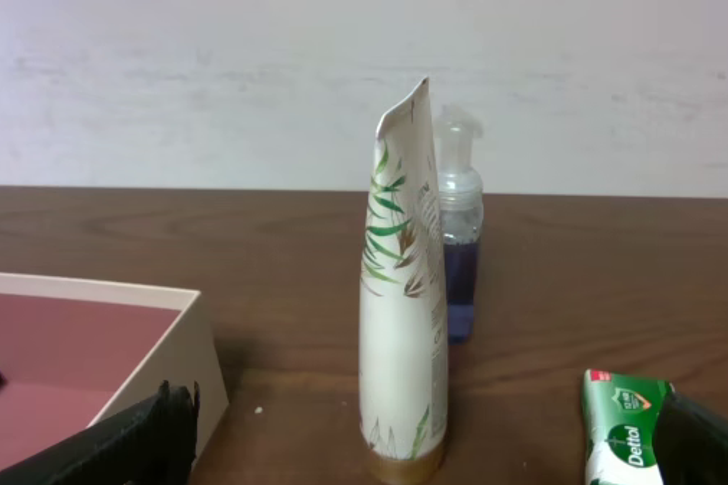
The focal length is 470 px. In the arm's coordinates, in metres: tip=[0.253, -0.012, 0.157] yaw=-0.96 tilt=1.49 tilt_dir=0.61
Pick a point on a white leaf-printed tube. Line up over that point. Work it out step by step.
White leaf-printed tube: pixel (403, 288)
Spot straight below the gripper: below the image
Gap right in the image ≈ -0.009 m
Gap up in the image ≈ 0.102 m
Image right, in the arm's axes = (cos(yaw), sin(yaw)) = (cos(-0.96), sin(-0.96)) = (0.574, -0.819)
Image up, in the arm's axes = (-sin(yaw), cos(yaw)) = (0.819, 0.574)
Move = gap right * image right + gap up * image up = -0.009 * (0.574, -0.819) + 0.102 * (0.819, 0.574) = (0.078, 0.066) m
Target = tip + move = (0.253, -0.012) + (0.078, 0.066) = (0.331, 0.054) m
Length of the move = sqrt(0.078^2 + 0.066^2) = 0.102 m
Already lined up (within 0.02 m)? 0.102 >= 0.02, so no
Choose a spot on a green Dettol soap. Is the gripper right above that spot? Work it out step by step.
Green Dettol soap: pixel (623, 397)
Spot straight below the gripper: below the image
Gap right in the image ≈ 0.123 m
Gap up in the image ≈ 0.146 m
Image right, in the arm's axes = (cos(yaw), sin(yaw)) = (cos(-0.96), sin(-0.96)) = (0.574, -0.819)
Image up, in the arm's axes = (-sin(yaw), cos(yaw)) = (0.819, 0.574)
Move = gap right * image right + gap up * image up = 0.123 * (0.574, -0.819) + 0.146 * (0.819, 0.574) = (0.190, -0.017) m
Target = tip + move = (0.253, -0.012) + (0.190, -0.017) = (0.443, -0.029) m
Length of the move = sqrt(0.190^2 + (-0.017)^2) = 0.191 m
Lined up (within 0.02 m)? 0.191 >= 0.02, so no
